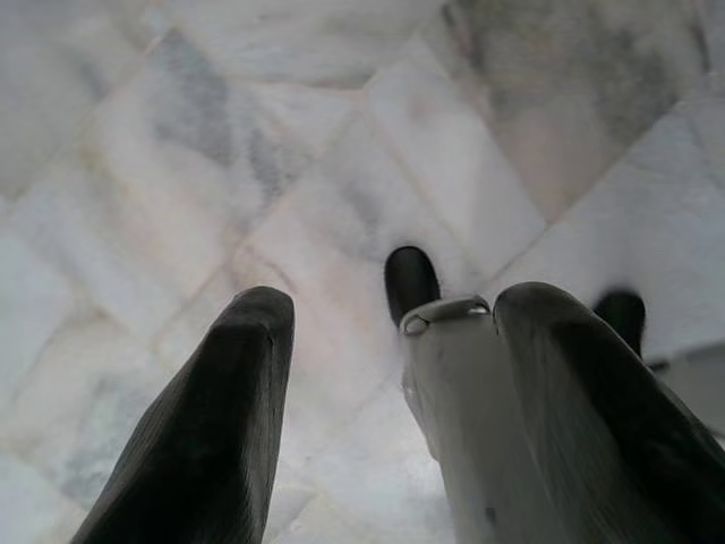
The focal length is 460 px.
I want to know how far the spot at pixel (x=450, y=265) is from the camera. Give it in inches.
~25 in
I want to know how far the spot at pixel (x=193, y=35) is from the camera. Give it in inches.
~25 in
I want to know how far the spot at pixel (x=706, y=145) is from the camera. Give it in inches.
~24 in
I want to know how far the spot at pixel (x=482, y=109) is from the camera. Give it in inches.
~24 in
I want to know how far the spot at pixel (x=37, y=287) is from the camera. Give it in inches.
~26 in
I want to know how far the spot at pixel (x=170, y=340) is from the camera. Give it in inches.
~26 in
